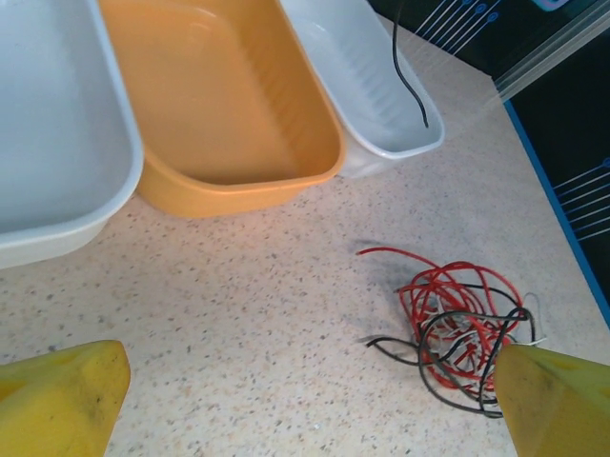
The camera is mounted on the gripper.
Is the end effector positioned to the left of the orange plastic tray at <240, 128>? Format: JSON

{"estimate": false}

Relative to the gripper, is the white tray at <71, 148> on the right? Format: JSON

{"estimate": false}

